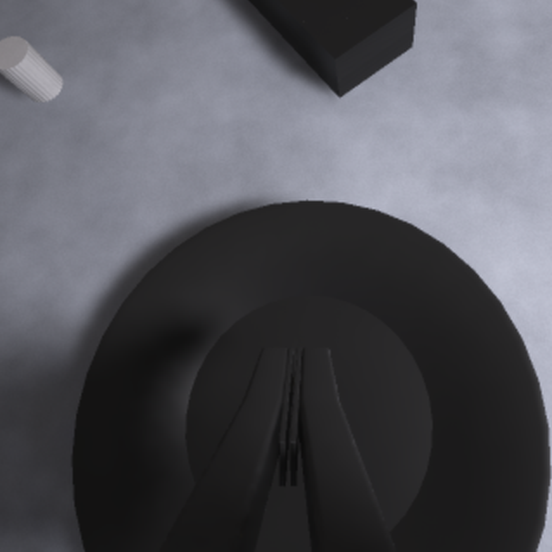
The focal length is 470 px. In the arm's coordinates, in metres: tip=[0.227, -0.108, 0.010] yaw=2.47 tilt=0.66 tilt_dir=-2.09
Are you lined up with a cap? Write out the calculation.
Cap: pixel (26, 68)
Going straight down, the gripper lands at: (317, 373)
Offset right in the picture ≈ -0.140 m
Offset up in the picture ≈ 0.141 m
Picture right, in the arm's axes = (cos(yaw), sin(yaw)) = (cos(2.47), sin(2.47)) = (-0.783, 0.622)
Picture up, in the arm's axes = (-sin(yaw), cos(yaw)) = (-0.622, -0.783)
Move = offset right × picture right + offset up × picture up = -0.140 × (-0.783, 0.622) + 0.141 × (-0.622, -0.783) = (0.022, -0.197) m
New position = tip + move = (0.227, -0.108) + (0.022, -0.197) = (0.249, -0.305) m
Length of the move = √(0.022² + (-0.197)²) = 0.198 m
Lined up (within 0.02 m)? 0.198 ≥ 0.02, so no
